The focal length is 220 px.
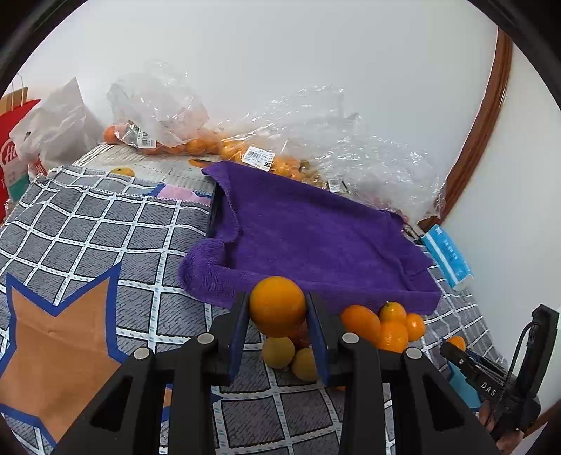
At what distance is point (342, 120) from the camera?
406mm

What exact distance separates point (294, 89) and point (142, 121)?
31.8 cm

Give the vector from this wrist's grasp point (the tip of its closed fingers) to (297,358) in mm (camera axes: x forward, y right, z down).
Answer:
(4, 14, 46)

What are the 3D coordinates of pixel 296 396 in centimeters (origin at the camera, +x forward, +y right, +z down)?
(12.3, 1.3, 10.7)

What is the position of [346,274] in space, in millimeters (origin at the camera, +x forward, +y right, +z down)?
(249, 84, 37)

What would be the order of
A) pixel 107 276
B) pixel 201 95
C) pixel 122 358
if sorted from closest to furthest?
pixel 122 358
pixel 107 276
pixel 201 95

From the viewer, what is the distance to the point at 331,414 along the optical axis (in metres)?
0.116

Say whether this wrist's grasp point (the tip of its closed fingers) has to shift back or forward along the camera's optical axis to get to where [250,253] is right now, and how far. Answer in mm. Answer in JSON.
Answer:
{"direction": "forward", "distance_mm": 82}

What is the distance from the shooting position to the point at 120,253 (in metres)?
0.151

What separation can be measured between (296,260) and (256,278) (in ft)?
0.293

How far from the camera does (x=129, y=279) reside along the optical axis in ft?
0.451

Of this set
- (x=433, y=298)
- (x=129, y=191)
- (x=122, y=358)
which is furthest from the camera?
(x=433, y=298)

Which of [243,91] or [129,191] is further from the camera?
[243,91]

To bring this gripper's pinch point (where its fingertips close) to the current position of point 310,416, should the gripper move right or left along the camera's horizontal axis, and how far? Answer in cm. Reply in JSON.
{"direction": "right", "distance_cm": 2.3}

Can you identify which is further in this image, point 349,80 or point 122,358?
point 349,80

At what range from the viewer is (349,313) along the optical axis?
168 mm

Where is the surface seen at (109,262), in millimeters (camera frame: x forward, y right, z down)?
(140, -141, 16)

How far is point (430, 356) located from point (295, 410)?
0.197m

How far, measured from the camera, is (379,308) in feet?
0.654

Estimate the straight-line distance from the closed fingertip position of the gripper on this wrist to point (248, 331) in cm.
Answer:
4.4

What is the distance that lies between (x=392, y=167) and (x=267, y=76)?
12.69 inches

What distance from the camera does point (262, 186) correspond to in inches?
12.12

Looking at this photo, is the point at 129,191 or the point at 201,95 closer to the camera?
the point at 129,191

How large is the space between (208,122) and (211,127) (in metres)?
0.019

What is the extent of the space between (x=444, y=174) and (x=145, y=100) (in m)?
0.837

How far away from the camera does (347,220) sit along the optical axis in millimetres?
365

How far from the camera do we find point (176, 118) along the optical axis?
9.45 inches
